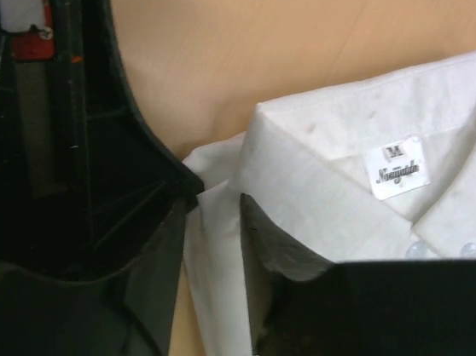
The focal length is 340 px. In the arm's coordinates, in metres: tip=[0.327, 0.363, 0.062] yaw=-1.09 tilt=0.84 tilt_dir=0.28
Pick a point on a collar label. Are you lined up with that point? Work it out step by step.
Collar label: at (398, 171)
Spot straight below the gripper: (209, 202)
Offset right in the image ≈ 0.091 m
Offset up in the image ≈ 0.013 m
Image right, in the arm's axes = (cos(yaw), sin(yaw)) = (cos(-1.09), sin(-1.09)) = (0.462, -0.887)
Image up, in the arm's axes = (-sin(yaw), cos(yaw)) = (0.887, 0.462)
Move = offset right × image right + offset up × image up = 0.091 × (0.462, -0.887) + 0.013 × (0.887, 0.462) = (0.054, -0.075) m
New position = tip + move = (0.327, 0.363) + (0.054, -0.075) = (0.381, 0.288) m
Distance to move = √(0.054² + (-0.075)²) = 0.092 m
Lined up (within 0.02 m)? 0.092 ≥ 0.02, so no
